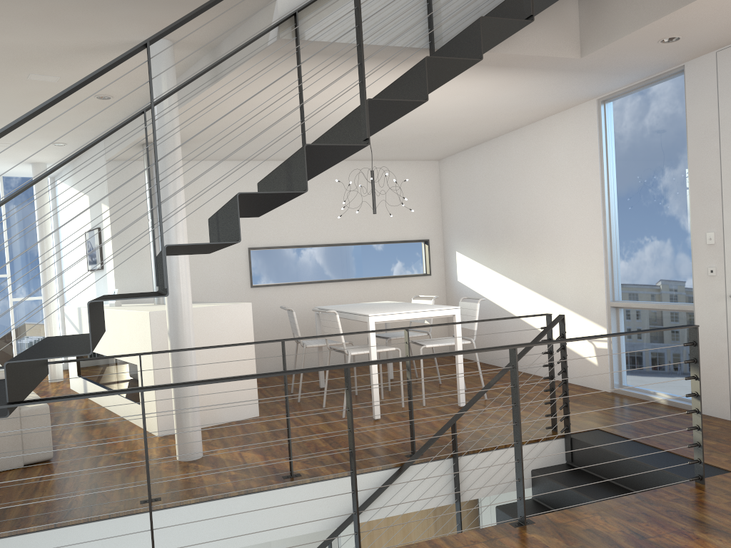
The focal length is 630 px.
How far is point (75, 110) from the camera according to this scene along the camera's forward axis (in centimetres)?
493

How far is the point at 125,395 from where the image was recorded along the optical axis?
15.9ft

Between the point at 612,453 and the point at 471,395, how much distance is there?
1.67 m

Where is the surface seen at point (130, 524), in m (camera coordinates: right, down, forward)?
(-1.08, 1.07, 2.91)

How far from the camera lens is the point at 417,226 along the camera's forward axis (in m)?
7.04

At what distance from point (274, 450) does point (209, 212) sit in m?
3.22

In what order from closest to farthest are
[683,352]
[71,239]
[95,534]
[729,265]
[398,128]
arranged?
[95,534] < [729,265] < [683,352] < [398,128] < [71,239]

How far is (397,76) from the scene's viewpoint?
3.86m

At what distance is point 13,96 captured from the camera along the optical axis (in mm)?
4466

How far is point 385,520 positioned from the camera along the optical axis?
4.28 metres

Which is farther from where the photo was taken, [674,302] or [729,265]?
[674,302]

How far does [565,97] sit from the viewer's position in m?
4.61

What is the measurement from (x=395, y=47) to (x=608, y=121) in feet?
6.94

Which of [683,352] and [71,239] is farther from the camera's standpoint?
[71,239]

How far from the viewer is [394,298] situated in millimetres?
6961

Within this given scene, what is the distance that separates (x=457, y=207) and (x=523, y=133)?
1.38m

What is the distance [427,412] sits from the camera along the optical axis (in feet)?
14.7

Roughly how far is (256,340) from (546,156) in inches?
130

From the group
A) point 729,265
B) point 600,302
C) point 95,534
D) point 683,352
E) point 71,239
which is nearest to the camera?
point 95,534

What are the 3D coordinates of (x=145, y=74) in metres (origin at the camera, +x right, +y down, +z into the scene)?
(-1.44, -1.42, 4.16)

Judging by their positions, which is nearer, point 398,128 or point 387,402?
point 387,402

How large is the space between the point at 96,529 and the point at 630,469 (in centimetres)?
260

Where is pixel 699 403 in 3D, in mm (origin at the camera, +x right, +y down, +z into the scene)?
(1472, 498, 2792)
